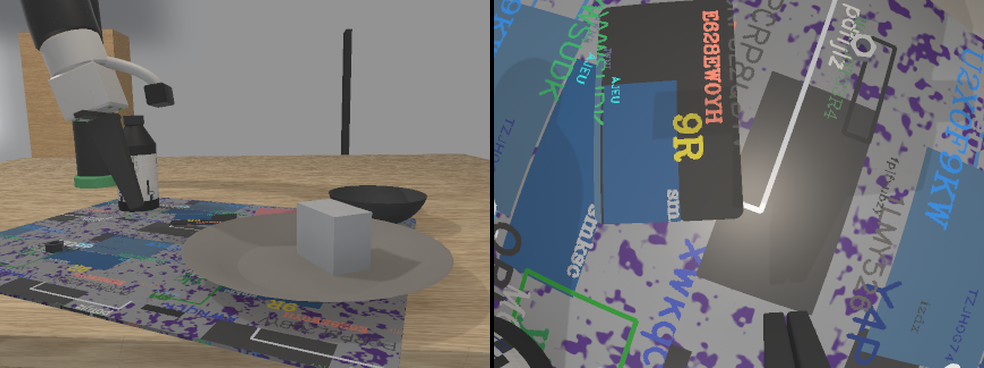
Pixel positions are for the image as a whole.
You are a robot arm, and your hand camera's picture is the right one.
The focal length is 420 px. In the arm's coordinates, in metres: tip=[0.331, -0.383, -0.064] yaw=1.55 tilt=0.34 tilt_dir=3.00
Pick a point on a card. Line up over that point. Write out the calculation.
Card: at (666, 113)
Spot straight below the gripper: (775, 314)
Gap right in the picture: about -0.038 m
Gap up in the picture: about 0.073 m
Picture right, in the arm's axes = (cos(yaw), sin(yaw)) = (cos(1.55), sin(1.55)) = (0.021, 1.000)
Picture up, in the arm's axes = (-sin(yaw), cos(yaw)) = (-1.000, 0.021)
Move = gap right * picture right + gap up * picture up = -0.038 * (0.021, 1.000) + 0.073 * (-1.000, 0.021) = (-0.074, -0.036) m
New position = tip + move = (0.331, -0.383) + (-0.074, -0.036) = (0.257, -0.419) m
Length of the move = sqrt((-0.074)^2 + (-0.036)^2) = 0.082 m
Lined up before moving (within 0.02 m)? 0.082 >= 0.02, so no
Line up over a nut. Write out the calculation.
Nut: at (866, 43)
Spot straight below the gripper: (775, 314)
Gap right in the picture: about 0.040 m
Gap up in the picture: about 0.101 m
Picture right, in the arm's axes = (cos(yaw), sin(yaw)) = (cos(1.55), sin(1.55)) = (0.021, 1.000)
Picture up, in the arm's axes = (-sin(yaw), cos(yaw)) = (-1.000, 0.021)
Move = gap right * picture right + gap up * picture up = 0.040 * (0.021, 1.000) + 0.101 * (-1.000, 0.021) = (-0.100, 0.042) m
New position = tip + move = (0.331, -0.383) + (-0.100, 0.042) = (0.231, -0.341) m
Length of the move = sqrt((-0.100)^2 + 0.042^2) = 0.108 m
Lined up before moving (within 0.02 m)? 0.108 >= 0.02, so no
